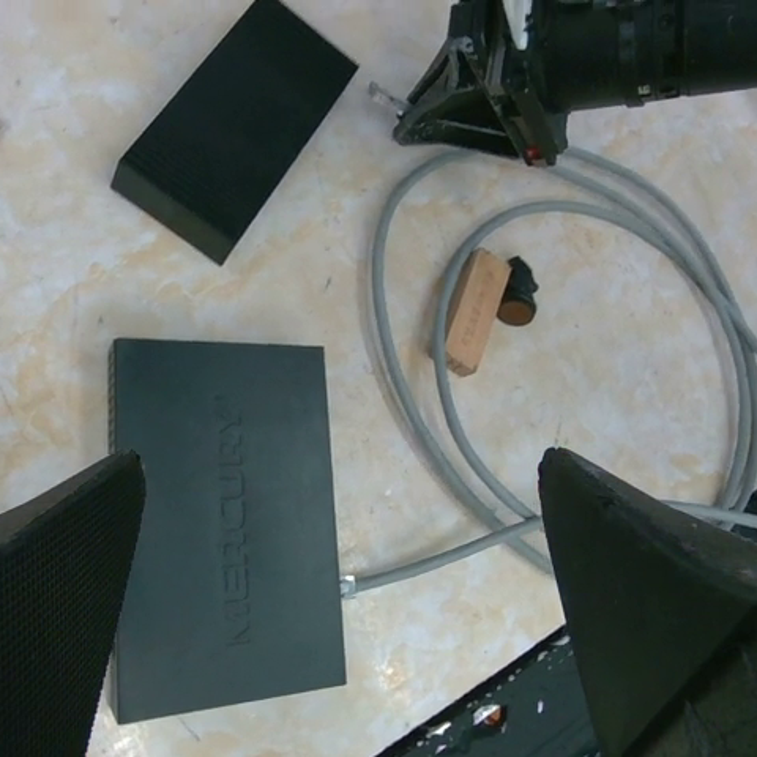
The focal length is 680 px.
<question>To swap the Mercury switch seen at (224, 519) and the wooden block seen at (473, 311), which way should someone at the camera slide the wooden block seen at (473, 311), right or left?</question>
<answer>left</answer>
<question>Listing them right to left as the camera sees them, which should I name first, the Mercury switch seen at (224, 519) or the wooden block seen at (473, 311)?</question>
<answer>the wooden block</answer>
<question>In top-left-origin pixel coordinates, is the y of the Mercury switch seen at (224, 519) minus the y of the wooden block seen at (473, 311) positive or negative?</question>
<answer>positive</answer>
